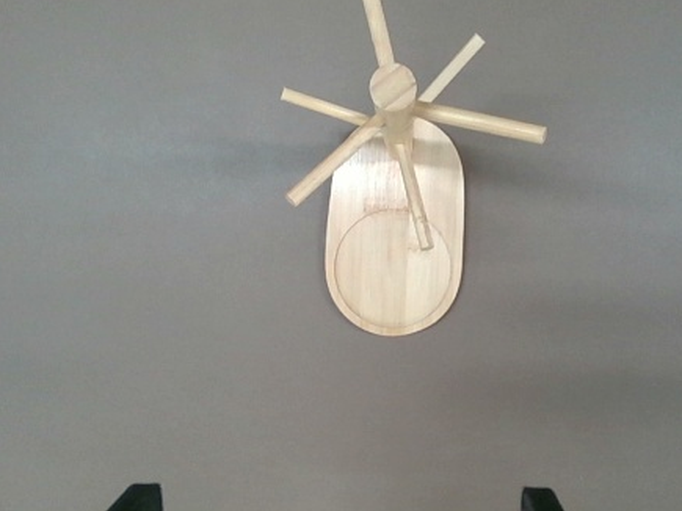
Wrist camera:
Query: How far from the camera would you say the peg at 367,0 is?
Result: 35.3 cm.
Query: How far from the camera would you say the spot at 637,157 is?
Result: 59.0 cm.
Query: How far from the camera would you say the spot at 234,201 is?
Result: 63.5 cm.
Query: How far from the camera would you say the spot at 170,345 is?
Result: 65.0 cm.
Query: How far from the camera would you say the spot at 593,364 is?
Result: 60.5 cm.
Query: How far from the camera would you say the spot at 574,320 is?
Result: 60.5 cm.
